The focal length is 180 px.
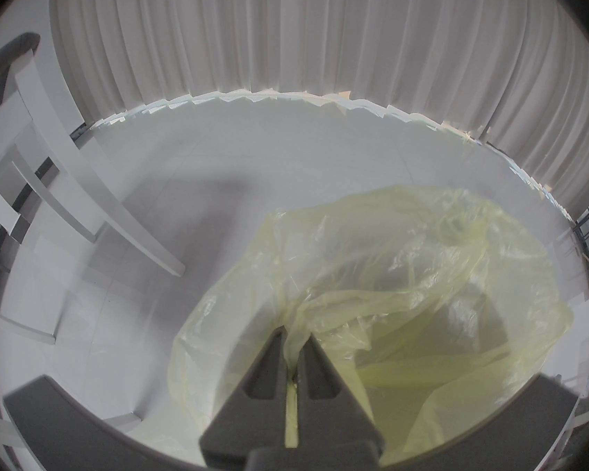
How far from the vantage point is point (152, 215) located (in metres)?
0.410

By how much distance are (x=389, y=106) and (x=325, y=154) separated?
0.766m

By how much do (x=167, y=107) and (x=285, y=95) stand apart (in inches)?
32.95

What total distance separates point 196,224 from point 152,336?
27.1 centimetres

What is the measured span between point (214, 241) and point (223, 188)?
0.554 ft

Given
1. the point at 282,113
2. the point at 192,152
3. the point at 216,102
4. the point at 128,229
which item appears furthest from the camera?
the point at 216,102

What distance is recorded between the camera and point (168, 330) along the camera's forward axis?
27.3 centimetres

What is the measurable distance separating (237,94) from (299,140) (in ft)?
2.353

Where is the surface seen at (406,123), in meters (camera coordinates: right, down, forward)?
(0.647, -0.640, 0.828)

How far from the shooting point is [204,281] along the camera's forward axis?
332mm

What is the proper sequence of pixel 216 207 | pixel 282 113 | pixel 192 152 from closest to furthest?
pixel 216 207, pixel 192 152, pixel 282 113

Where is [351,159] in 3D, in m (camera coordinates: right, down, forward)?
(0.197, -0.259, 0.569)

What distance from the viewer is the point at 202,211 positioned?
42.3cm

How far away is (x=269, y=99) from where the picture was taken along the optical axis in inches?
34.90

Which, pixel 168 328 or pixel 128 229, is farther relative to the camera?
pixel 168 328

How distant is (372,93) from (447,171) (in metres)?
0.638

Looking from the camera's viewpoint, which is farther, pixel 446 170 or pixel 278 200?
pixel 446 170

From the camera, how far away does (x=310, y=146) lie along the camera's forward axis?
1.958 ft

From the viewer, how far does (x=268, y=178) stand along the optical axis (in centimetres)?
49.5

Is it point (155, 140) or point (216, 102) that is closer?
point (155, 140)

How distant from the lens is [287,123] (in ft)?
2.285

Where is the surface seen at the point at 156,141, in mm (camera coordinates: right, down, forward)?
(-632, -438, 635)

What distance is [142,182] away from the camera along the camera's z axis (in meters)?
0.484
